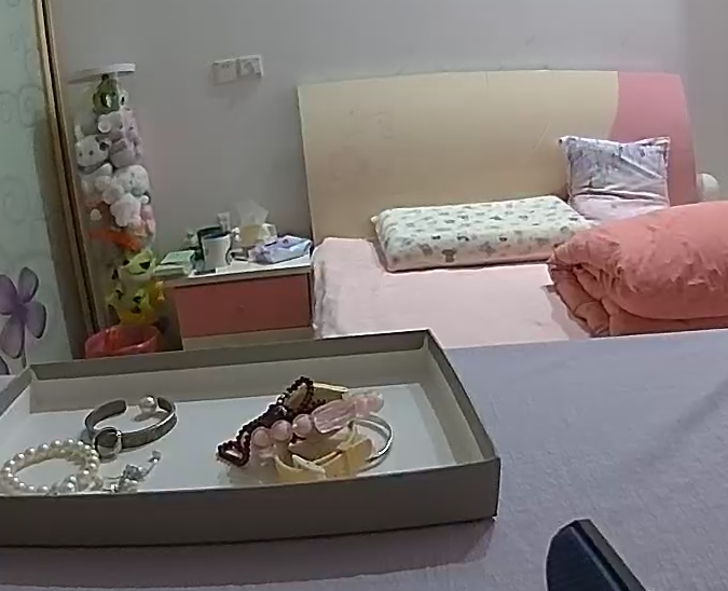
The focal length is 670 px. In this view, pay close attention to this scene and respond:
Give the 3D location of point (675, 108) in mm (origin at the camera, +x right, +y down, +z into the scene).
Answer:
(1204, -718, 2282)

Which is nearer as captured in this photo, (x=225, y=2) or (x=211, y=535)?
(x=211, y=535)

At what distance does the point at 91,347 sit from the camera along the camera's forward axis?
6.694ft

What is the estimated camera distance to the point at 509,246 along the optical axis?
1.927 m

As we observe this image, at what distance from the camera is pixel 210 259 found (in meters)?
2.151

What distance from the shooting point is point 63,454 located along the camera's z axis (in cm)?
40.7

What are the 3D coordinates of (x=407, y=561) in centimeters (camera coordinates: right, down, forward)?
(2.3, 12.5, 29.8)

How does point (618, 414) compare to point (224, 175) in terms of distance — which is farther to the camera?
point (224, 175)

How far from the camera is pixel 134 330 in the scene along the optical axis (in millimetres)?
2157

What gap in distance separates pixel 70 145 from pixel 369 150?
108.0 cm

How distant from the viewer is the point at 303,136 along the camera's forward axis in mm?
2251

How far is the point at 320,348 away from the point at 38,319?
174.8 centimetres

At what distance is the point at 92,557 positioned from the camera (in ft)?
0.997

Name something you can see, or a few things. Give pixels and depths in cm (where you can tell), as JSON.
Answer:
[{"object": "shallow grey tray", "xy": [210, 514], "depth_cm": 30.8}, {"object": "pearl bracelet", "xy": [51, 468]}, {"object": "silver bangle", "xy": [132, 420]}]

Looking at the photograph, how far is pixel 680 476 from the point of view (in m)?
0.345

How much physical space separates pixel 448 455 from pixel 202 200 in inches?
82.36

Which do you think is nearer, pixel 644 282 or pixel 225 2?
pixel 644 282

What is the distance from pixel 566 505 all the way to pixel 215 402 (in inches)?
10.50
